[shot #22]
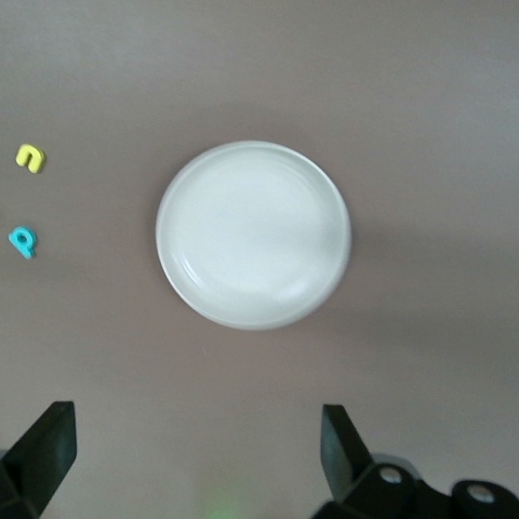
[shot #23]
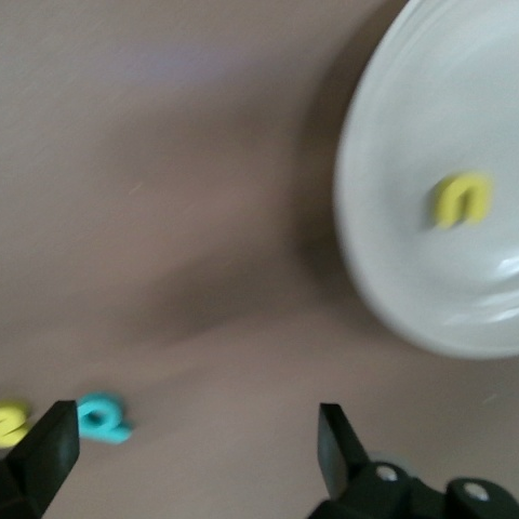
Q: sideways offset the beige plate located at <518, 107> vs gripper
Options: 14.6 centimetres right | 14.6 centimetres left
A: 14.6 centimetres right
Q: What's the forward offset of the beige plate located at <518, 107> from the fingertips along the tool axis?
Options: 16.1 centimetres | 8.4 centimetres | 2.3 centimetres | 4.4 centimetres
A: 4.4 centimetres
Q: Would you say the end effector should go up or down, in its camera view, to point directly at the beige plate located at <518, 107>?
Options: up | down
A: up
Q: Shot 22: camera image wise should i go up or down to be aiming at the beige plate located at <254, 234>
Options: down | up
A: up
